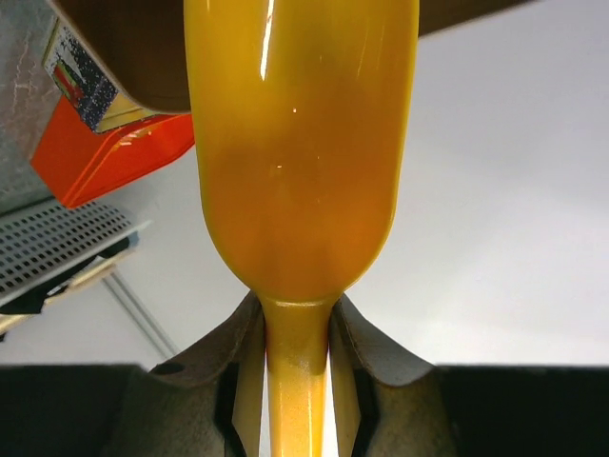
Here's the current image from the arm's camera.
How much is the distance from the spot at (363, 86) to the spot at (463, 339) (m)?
About 0.641 metres

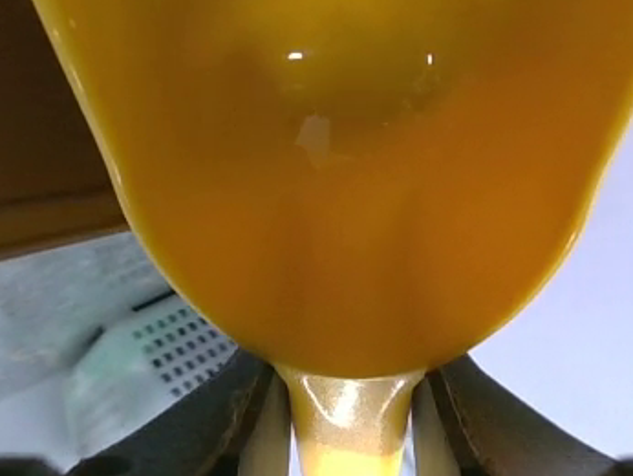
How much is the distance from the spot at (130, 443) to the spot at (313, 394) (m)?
About 0.037 metres

